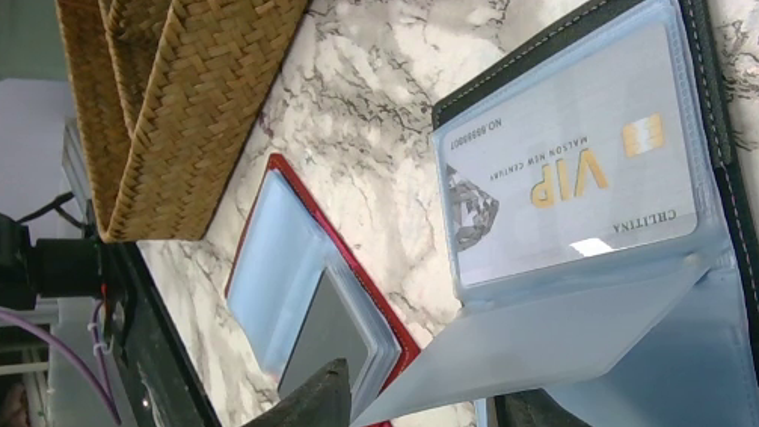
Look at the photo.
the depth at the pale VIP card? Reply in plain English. Looking through the camera, the pale VIP card is about 17 centimetres away.
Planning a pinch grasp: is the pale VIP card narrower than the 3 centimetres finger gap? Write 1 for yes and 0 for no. 0
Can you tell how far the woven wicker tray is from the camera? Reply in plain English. The woven wicker tray has a depth from the camera of 27 centimetres.
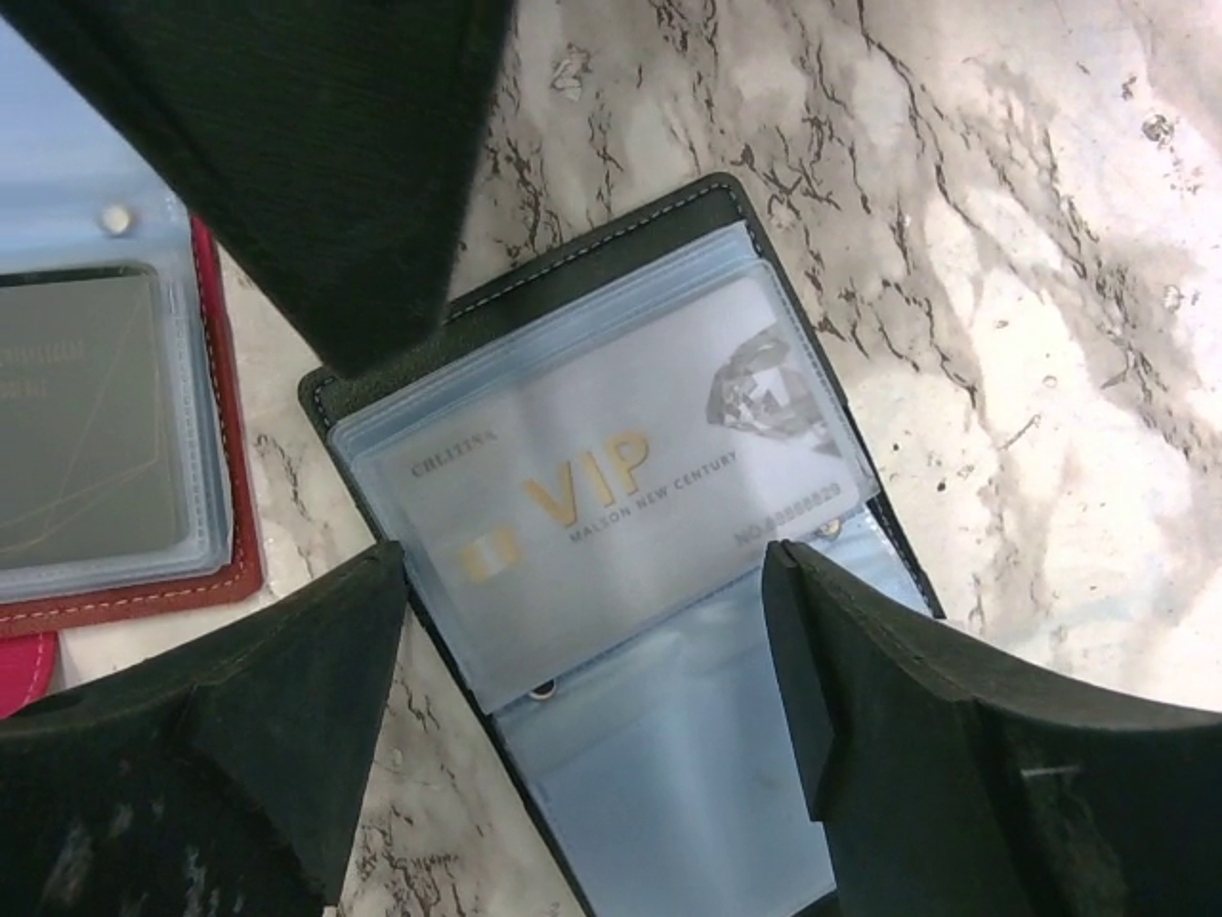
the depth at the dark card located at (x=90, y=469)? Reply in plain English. Looking through the camera, the dark card located at (x=90, y=469) is about 14 centimetres away.
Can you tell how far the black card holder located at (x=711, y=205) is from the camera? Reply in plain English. The black card holder located at (x=711, y=205) has a depth from the camera of 17 centimetres.
